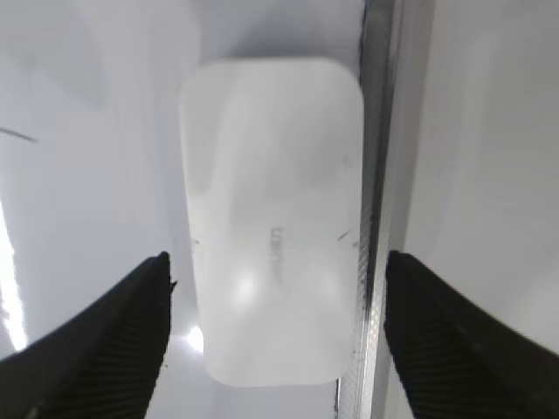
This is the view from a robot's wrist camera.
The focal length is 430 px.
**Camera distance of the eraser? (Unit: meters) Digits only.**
0.147

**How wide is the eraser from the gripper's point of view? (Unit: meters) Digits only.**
0.058

